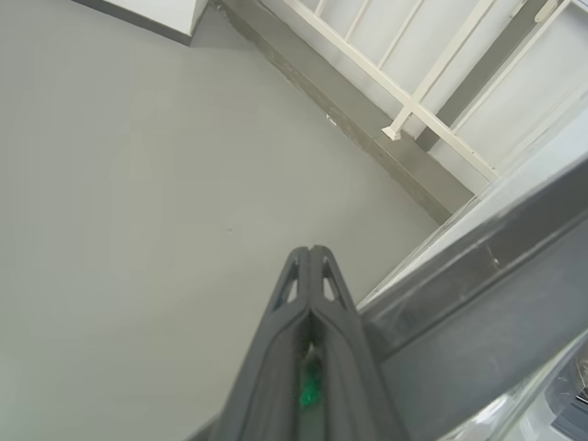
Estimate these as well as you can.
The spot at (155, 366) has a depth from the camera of 0.62 metres.
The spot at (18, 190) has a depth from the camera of 0.69 metres.
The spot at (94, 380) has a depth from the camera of 0.57 metres.
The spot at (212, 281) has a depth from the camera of 0.78 metres.
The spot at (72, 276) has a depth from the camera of 0.64 metres.
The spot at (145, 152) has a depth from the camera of 0.90 metres.
